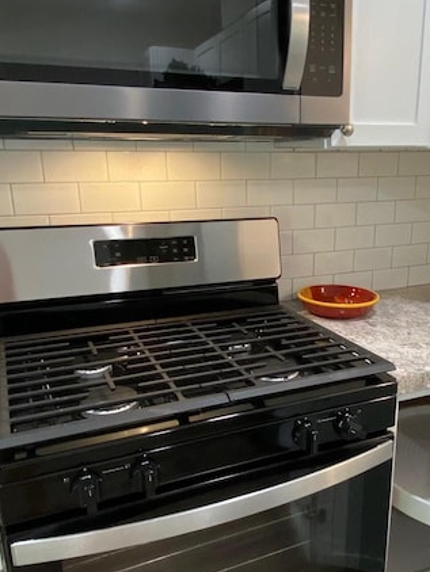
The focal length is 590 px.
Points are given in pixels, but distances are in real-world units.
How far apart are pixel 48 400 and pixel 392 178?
1.24 m

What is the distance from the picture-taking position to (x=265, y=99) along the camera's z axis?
3.92 ft

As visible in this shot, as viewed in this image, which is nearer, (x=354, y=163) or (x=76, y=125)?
(x=76, y=125)

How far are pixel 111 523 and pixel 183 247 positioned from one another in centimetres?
75

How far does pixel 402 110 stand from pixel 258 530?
1.01 metres

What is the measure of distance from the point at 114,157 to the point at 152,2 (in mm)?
467

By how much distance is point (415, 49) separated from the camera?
1372mm

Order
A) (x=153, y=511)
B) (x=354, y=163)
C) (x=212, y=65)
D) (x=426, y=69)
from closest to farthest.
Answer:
(x=153, y=511), (x=212, y=65), (x=426, y=69), (x=354, y=163)

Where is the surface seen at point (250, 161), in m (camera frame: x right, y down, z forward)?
(0.10, -0.33, 1.62)

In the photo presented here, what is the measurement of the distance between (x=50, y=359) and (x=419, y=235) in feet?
4.00

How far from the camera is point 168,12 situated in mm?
1109

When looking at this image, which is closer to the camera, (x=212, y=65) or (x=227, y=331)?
(x=212, y=65)

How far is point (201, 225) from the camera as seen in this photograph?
152cm

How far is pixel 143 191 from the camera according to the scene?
153 cm

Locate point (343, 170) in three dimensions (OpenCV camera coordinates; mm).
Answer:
(386, -340, 1723)

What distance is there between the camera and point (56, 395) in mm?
1086

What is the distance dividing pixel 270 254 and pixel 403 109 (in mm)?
494

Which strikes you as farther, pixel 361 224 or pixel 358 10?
pixel 361 224

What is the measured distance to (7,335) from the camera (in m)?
1.42

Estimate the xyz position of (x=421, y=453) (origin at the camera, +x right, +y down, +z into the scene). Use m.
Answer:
(0.57, 0.47, 1.54)

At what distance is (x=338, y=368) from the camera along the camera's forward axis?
3.78ft

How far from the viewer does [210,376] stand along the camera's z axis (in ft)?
3.73

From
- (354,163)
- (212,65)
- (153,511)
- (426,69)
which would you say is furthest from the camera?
(354,163)
